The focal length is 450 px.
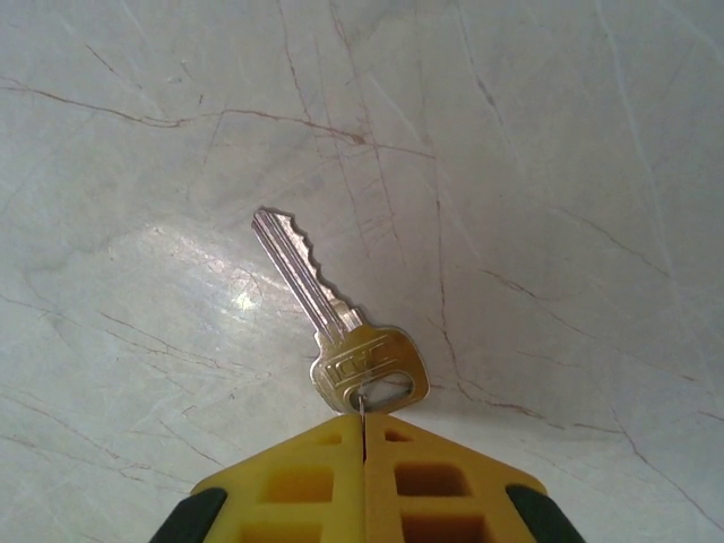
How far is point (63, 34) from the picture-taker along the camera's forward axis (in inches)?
3.31

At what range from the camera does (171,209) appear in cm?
9.3

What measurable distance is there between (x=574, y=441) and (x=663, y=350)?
0.03 meters

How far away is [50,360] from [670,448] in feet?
0.49

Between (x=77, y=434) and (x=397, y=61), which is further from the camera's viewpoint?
(x=77, y=434)

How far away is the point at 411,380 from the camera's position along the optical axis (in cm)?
9.8

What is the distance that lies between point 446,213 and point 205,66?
0.05m

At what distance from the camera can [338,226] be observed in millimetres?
89

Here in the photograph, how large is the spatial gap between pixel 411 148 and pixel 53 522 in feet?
0.52

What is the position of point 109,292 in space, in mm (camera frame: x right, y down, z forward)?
(-58, 5, 104)

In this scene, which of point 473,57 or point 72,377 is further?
point 72,377

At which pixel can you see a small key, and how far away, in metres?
(339, 328), 0.096 metres

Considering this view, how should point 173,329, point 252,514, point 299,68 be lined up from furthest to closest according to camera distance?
point 173,329, point 299,68, point 252,514

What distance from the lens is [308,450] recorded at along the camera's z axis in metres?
0.07

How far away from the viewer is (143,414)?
0.382ft

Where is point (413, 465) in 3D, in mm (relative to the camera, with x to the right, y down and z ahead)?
(9, 31, 71)

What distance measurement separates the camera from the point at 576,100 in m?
0.07

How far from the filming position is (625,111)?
0.239ft
